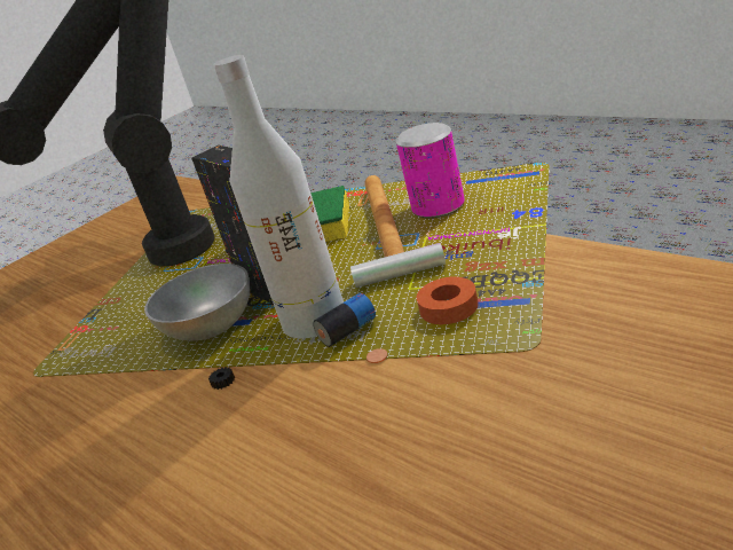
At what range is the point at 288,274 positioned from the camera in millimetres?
761

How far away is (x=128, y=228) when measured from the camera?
1.241 meters

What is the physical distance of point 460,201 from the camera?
3.231 ft

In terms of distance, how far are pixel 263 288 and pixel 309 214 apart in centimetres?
16.5

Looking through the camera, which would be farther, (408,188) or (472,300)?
(408,188)

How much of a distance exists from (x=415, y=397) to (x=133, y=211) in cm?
82.6

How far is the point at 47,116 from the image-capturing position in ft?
3.362

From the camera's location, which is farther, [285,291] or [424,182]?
[424,182]

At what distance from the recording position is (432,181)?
953mm

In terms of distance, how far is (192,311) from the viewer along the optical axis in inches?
35.49

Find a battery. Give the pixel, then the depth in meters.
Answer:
(344, 320), 0.766 meters

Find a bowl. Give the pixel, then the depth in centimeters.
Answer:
(199,299), 90.9 centimeters

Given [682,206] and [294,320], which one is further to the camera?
[682,206]

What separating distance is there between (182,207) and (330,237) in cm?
23.2

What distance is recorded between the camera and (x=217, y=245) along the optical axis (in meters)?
1.082

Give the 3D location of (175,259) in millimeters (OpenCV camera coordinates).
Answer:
(-277, -22, 1050)

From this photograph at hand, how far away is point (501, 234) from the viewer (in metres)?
0.900

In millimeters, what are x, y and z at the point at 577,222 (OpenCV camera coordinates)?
(770, -190, 2672)

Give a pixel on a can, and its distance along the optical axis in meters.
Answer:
(431, 170), 0.945 meters

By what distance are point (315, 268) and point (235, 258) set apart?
0.176 metres
